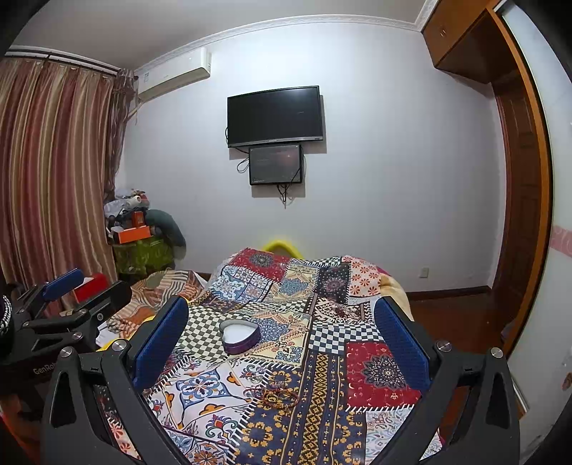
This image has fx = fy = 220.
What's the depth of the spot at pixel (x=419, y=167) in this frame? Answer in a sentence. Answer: It's 1.39 m away.
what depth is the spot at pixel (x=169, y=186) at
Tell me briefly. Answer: Estimated at 1.85 m.
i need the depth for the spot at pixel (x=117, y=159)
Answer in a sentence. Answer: I'd estimate 1.81 m.
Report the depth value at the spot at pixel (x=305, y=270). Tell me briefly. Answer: Approximately 0.99 m.
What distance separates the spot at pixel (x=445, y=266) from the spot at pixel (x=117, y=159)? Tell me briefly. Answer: Looks like 3.37 m.
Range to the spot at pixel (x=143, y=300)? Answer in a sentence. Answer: I'd estimate 1.01 m.
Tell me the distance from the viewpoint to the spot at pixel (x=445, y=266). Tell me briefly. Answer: 1.50 m from the camera.
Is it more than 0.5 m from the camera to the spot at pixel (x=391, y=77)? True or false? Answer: True.
